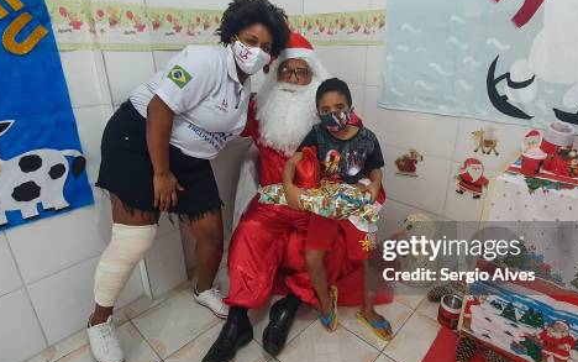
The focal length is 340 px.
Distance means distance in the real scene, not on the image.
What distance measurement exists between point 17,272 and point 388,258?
4.88 feet

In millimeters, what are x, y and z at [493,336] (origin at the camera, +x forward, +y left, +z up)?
(1180, -716, -544)

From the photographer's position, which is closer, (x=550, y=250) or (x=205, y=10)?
(x=550, y=250)

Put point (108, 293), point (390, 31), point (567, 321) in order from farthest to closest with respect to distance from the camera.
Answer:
point (390, 31) → point (108, 293) → point (567, 321)

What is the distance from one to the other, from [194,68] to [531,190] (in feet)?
3.42

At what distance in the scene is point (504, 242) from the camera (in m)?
1.08

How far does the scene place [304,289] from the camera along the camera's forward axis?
1392mm

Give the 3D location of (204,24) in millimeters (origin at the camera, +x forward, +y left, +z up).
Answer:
(1424, 346, 646)

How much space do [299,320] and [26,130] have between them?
1155 mm

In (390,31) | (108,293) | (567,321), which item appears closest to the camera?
(567,321)

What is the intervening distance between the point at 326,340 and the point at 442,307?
48cm

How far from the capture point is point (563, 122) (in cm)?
111

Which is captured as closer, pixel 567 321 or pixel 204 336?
pixel 567 321

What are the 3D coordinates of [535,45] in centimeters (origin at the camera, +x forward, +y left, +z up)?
(112, -82, 45)

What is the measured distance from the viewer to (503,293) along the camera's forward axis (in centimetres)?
110

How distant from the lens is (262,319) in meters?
1.42

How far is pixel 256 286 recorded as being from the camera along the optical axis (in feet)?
4.22

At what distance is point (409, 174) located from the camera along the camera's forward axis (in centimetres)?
161

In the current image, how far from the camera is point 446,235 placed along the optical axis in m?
1.57

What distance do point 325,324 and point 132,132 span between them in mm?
987

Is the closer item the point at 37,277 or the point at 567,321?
the point at 567,321

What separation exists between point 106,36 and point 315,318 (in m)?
1.29

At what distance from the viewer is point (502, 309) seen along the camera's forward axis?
112 cm
